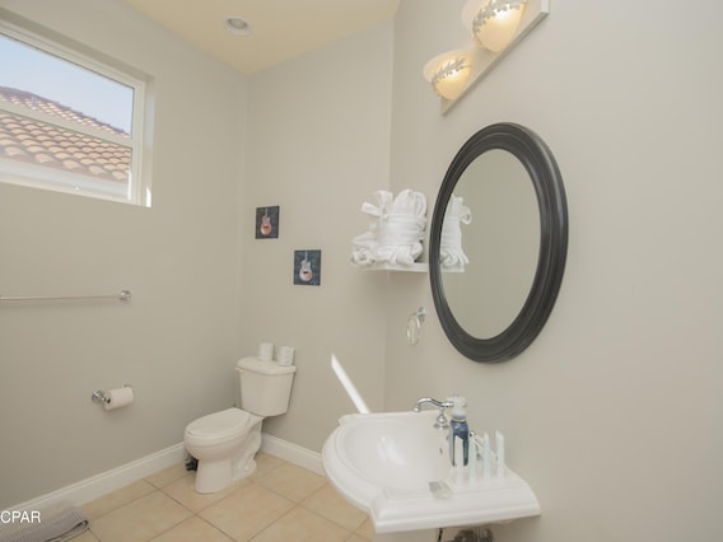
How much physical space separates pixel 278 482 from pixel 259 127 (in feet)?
8.41

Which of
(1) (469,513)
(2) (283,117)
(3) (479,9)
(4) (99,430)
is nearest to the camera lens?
(1) (469,513)

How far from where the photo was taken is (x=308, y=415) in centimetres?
230

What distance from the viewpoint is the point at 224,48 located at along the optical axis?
7.89ft

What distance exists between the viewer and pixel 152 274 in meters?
2.16

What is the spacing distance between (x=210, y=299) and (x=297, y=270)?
73cm

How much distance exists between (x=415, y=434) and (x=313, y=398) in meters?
1.21

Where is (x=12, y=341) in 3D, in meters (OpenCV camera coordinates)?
(-1.73, 0.35, 1.63)

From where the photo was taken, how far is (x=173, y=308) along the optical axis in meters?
2.28

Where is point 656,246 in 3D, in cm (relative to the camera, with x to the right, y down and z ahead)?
(51, -4, 59)

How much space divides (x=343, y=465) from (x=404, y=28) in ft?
7.05

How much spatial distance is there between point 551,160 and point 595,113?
13cm

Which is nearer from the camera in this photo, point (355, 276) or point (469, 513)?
point (469, 513)

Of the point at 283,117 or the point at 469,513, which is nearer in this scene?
the point at 469,513

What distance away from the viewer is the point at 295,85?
246 centimetres

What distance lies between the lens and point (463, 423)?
97cm

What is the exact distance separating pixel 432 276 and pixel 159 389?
197 cm

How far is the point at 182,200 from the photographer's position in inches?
91.6

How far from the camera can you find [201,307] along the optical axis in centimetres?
245

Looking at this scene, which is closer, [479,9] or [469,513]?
[469,513]

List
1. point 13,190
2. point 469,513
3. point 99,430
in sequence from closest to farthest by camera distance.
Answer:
point 469,513
point 13,190
point 99,430

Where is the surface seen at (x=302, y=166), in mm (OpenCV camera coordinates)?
(-427, -754, 2393)

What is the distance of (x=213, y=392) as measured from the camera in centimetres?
250
